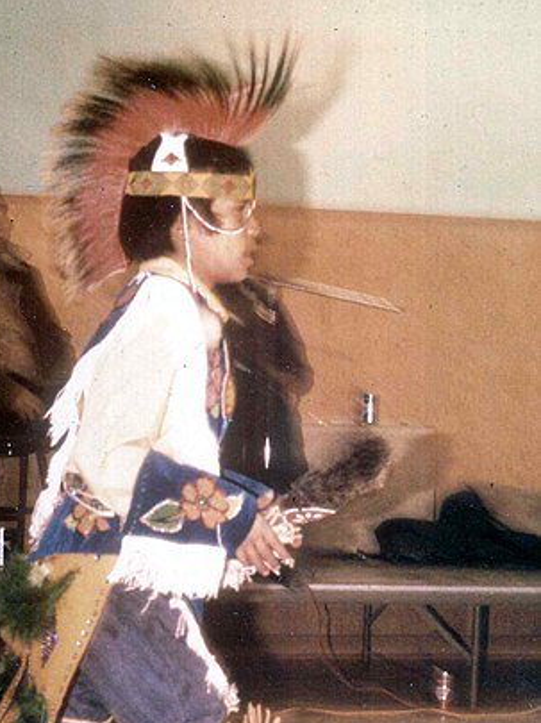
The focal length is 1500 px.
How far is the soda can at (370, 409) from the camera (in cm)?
605.1
